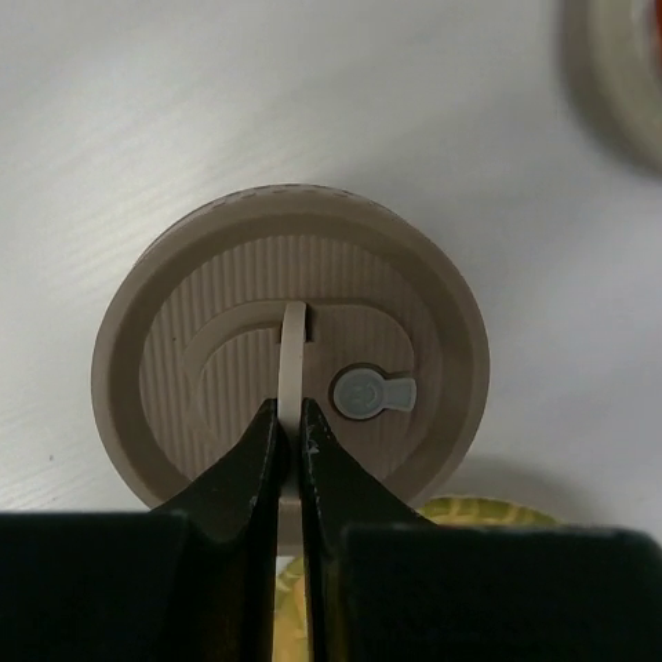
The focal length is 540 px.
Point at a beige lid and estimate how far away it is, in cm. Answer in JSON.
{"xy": [186, 379], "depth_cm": 15.3}
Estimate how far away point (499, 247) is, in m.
0.204
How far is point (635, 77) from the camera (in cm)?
15.5
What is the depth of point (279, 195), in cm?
14.1
